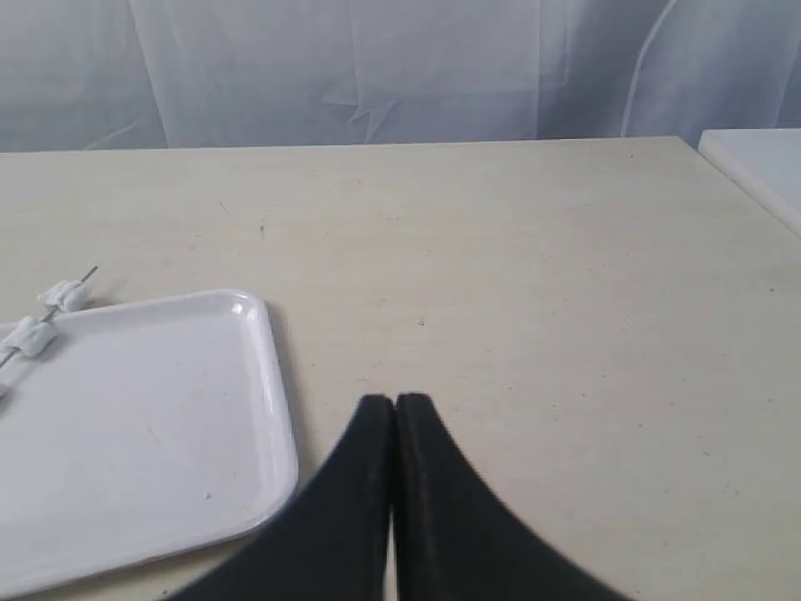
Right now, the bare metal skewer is 0.369 m from the gripper tips.
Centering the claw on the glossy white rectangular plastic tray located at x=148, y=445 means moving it 0.130 m to the left and 0.127 m down.
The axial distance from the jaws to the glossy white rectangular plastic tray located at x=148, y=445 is 0.177 m.
